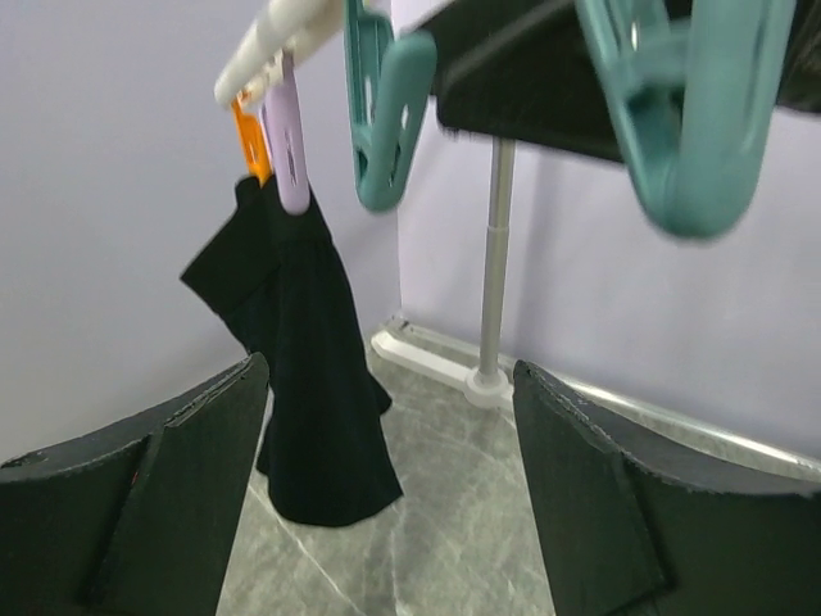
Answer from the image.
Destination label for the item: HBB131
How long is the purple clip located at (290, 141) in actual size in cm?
6 centimeters or so.

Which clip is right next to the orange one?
The purple clip

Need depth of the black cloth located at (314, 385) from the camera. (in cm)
29 centimeters from the camera.

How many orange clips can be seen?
One

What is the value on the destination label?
HBB131

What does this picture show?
Coloured clips hang from a white rack, with black cloth hanging below some of them, above a grey floor and in front of pale walls, with two dark gripper fingers in the foreground.

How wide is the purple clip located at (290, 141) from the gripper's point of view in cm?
Something like 2 centimeters.

